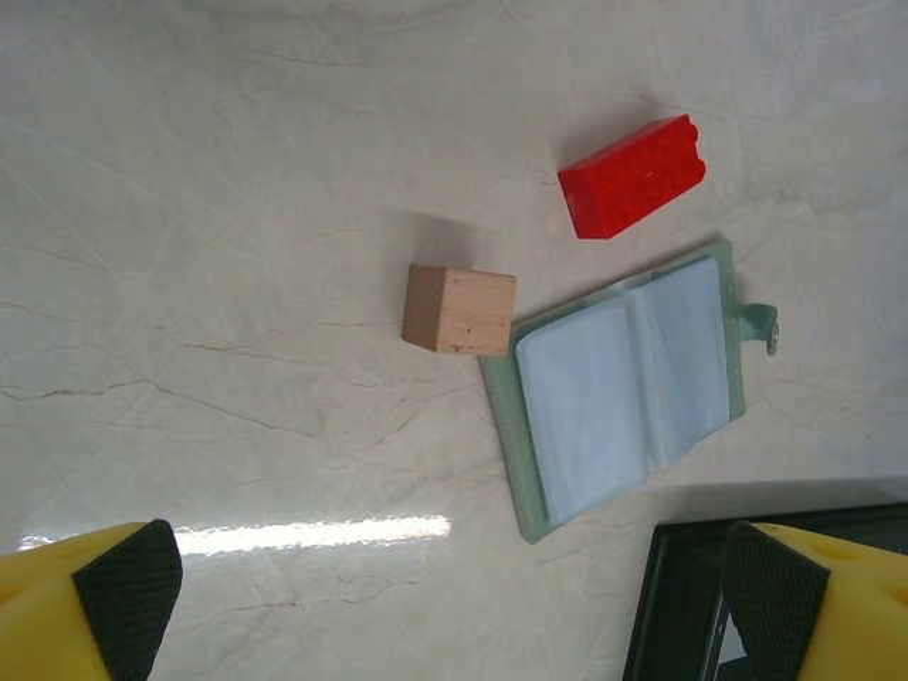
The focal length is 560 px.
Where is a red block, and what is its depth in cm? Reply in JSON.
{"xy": [650, 166], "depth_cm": 23.8}
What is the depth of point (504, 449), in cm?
24.5
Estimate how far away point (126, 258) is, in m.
0.170
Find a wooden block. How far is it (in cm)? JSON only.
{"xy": [458, 311], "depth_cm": 19.3}
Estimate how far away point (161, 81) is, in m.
0.166
